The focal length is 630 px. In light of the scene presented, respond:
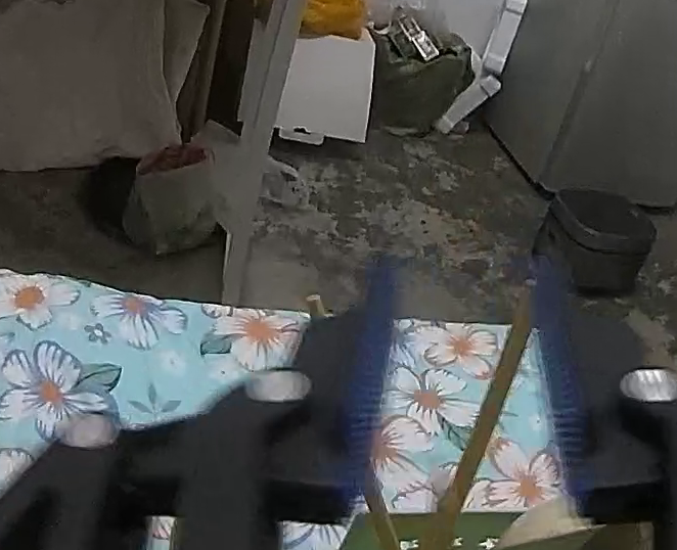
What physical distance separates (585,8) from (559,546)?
1.876 metres

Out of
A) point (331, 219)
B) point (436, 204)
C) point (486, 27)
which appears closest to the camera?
point (331, 219)

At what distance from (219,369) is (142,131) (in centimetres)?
117.2

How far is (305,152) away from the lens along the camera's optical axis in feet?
5.882

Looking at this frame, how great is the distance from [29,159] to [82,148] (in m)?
0.136

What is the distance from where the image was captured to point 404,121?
200.1 cm

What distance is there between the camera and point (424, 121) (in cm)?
204.1

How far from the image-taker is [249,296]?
4.129 feet

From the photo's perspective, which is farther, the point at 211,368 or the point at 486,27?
the point at 486,27

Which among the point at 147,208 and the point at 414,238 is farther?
the point at 414,238

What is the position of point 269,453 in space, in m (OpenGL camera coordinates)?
(-0.009, -0.023, -0.079)

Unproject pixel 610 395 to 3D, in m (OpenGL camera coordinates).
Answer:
(0.037, -0.018, -0.082)

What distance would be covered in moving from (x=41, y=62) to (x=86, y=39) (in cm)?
12.1

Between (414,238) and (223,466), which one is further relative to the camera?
(414,238)

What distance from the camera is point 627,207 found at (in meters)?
1.567

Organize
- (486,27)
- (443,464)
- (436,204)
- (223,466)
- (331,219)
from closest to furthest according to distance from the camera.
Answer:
(223,466), (443,464), (331,219), (436,204), (486,27)

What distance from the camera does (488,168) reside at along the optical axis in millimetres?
2018

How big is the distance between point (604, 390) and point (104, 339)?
0.367 m

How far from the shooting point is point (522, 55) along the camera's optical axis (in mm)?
2030

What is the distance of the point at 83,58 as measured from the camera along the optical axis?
4.209ft

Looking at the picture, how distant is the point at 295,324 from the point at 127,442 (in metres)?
0.386

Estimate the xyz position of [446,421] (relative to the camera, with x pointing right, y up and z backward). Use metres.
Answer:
(0.069, -0.102, -0.418)

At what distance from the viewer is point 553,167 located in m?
1.873
